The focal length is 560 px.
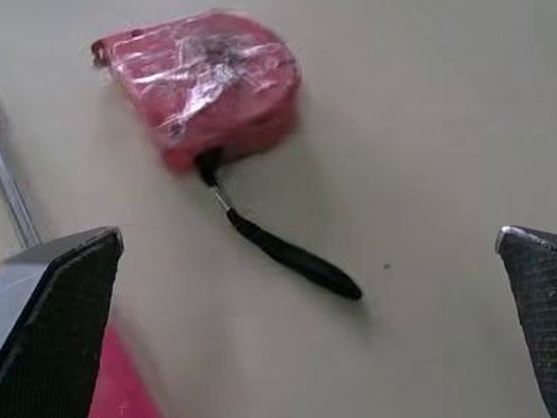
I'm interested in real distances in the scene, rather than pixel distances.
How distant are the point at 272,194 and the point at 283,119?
27mm

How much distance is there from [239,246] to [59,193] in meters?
0.057

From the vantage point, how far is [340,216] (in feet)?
0.572

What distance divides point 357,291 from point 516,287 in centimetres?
6.0

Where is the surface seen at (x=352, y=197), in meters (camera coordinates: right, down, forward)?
(0.023, -0.004, 0.179)

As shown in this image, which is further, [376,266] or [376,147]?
[376,147]

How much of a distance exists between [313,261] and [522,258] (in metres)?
0.071

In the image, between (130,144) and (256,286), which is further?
(130,144)

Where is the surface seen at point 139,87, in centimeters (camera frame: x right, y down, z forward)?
(-4.6, -4.0, 18.3)

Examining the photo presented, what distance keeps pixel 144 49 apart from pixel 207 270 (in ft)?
0.273

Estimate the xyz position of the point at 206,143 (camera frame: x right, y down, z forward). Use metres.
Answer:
(-0.023, -0.021, 0.174)

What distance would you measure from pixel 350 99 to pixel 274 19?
0.052 metres

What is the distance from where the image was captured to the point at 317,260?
6.35 inches

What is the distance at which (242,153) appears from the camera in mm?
183

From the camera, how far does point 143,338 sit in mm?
145

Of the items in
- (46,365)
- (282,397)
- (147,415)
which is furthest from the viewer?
(282,397)

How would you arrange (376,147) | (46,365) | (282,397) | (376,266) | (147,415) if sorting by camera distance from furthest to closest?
(376,147) → (376,266) → (282,397) → (147,415) → (46,365)

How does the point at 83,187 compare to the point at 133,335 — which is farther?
the point at 83,187

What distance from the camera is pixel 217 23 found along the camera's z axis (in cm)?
19.9

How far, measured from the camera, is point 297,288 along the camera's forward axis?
0.158 m

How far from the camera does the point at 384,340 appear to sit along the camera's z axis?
0.151 metres

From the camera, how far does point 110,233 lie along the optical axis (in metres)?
0.097

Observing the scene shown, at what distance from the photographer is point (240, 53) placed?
18.8 centimetres
